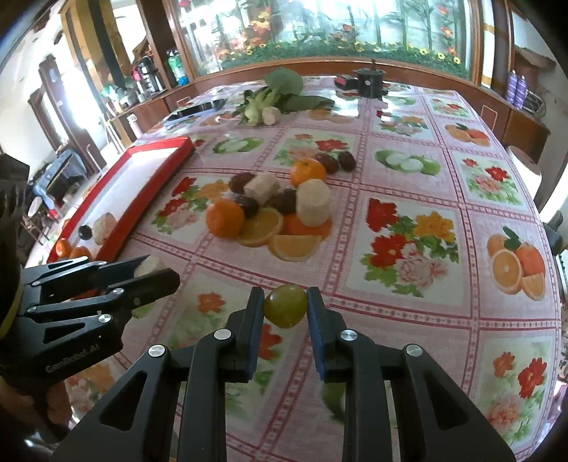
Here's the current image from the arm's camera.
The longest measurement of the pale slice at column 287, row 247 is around 4.0 cm.
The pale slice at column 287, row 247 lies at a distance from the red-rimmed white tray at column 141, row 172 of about 32.5 cm.
